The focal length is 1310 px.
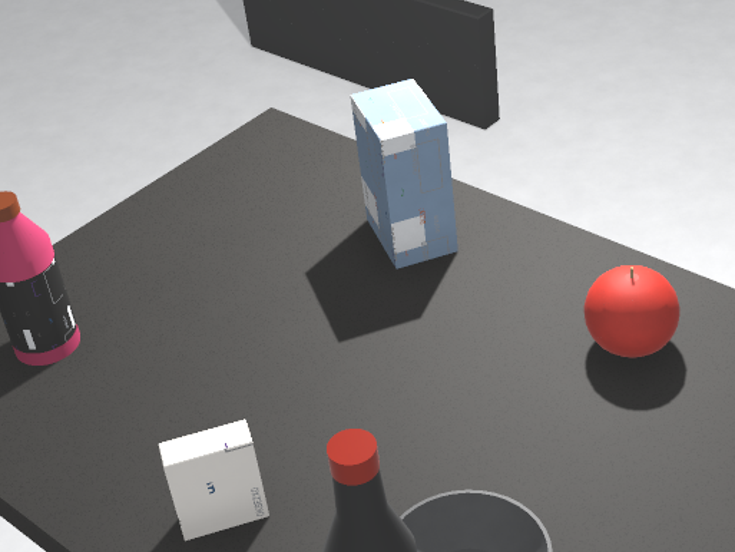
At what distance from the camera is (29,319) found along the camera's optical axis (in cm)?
119.7

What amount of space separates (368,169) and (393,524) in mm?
534

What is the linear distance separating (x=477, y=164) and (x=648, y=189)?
377mm

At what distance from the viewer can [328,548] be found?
821 millimetres

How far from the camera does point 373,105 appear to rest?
1245mm

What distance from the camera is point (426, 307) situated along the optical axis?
1.235 m

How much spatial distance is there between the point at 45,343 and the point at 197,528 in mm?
279

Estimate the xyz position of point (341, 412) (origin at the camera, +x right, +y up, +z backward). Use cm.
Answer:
(-2.2, -11.7, -113.6)

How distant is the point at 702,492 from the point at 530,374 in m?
0.191

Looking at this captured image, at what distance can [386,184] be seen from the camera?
1.224 meters

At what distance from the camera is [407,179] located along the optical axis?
1.229 m

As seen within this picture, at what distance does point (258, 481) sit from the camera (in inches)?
40.36

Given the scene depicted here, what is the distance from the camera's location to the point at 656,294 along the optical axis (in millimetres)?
1106

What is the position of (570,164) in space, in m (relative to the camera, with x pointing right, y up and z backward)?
(0.438, 0.241, -2.822)

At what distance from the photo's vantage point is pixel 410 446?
1.095 meters

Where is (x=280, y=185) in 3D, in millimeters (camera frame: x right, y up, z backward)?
(-95, 98, -1426)

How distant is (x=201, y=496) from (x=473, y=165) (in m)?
1.920
